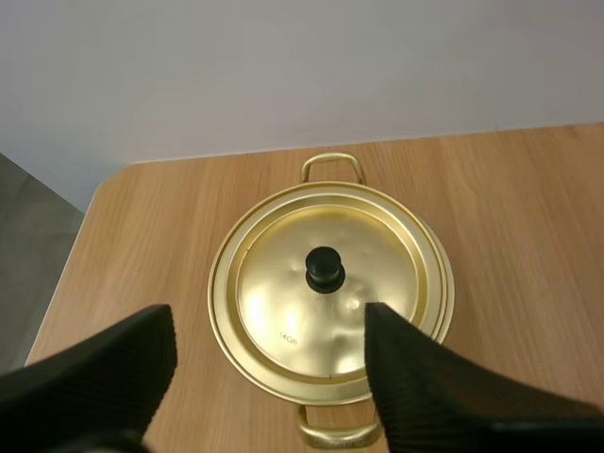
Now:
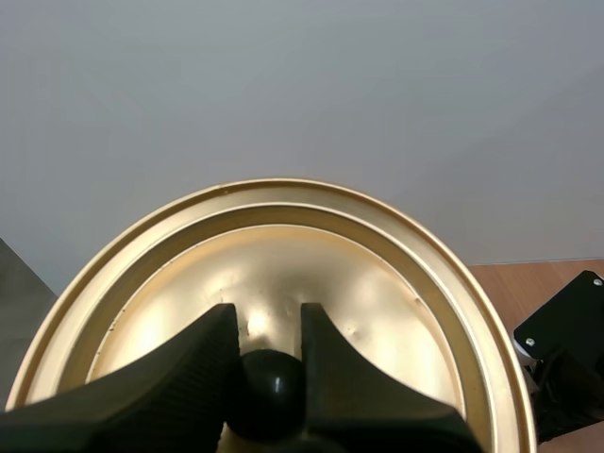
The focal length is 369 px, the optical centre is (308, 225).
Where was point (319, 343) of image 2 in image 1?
on the gripper
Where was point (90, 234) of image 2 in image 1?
[56, 104]
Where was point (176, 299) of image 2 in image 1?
moved
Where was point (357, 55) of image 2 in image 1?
out of view
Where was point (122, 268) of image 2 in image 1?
moved
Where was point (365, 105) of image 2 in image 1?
out of view
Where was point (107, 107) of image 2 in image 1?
out of view
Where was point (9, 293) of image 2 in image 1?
[41, 193]
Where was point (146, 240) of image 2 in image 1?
moved
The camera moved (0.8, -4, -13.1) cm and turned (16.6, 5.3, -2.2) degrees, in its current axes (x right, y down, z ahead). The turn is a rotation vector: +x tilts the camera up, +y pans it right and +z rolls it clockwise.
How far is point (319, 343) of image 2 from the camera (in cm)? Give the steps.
Same point in image 1: it moves with the camera, so can't triangulate
Depth ≈ 8.9 cm
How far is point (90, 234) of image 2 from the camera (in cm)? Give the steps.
Same point in image 1: (56, 104)
Lens distortion: small
Without the rotation = (56, 104) rotated by (-16.6, -5.3, 2.2) degrees = (22, 201)
Parallax in x = 22 − 90 = -68 px
Pixels from centre = 22 − 308 = -286 px
Depth = (focal length × move right − pixels from centre × move ahead) / parallax = (369 × 0.8 − (-286) × (-13.1)) / (-68) = (295.2 − 3746.6) / (-68) = -3451.4 / (-68) = 50.8 cm
